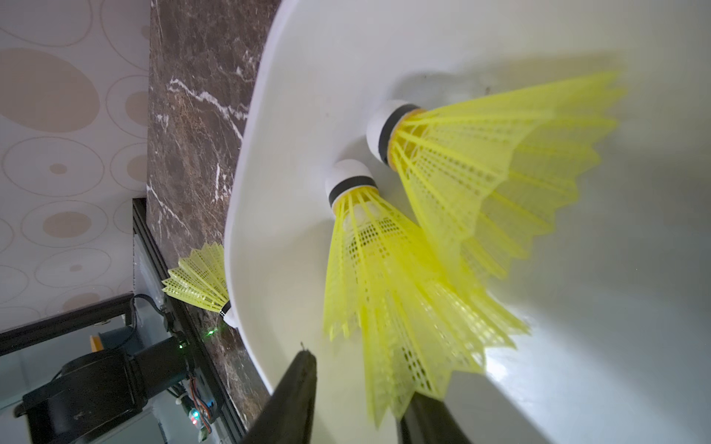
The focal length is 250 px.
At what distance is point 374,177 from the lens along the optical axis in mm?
135

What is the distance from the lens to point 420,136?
0.287 ft

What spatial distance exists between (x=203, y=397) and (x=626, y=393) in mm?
460

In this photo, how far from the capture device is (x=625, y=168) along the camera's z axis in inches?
3.11

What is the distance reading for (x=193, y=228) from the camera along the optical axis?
0.328 m

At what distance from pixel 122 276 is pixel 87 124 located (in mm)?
354

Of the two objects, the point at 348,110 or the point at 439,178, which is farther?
the point at 348,110

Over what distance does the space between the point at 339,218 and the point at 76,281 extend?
2.363 feet

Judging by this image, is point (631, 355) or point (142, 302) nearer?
point (631, 355)

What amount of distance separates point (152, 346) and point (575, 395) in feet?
1.548

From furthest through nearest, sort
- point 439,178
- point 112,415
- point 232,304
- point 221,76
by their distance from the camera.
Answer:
1. point 112,415
2. point 221,76
3. point 232,304
4. point 439,178

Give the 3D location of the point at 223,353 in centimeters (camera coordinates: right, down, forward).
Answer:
(-17.1, 16.2, 32.6)

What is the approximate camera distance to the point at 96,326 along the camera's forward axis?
23.70 inches

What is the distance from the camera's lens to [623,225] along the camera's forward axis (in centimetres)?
8.2

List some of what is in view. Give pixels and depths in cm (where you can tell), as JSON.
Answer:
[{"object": "neon yellow-green plastic shuttlecock", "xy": [384, 268]}, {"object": "shallow white plastic box", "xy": [308, 96], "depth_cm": 10.1}]

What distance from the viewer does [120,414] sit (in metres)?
0.299

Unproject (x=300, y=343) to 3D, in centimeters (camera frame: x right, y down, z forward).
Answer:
(-2.8, 6.1, 13.2)

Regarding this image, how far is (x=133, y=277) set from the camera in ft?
2.011
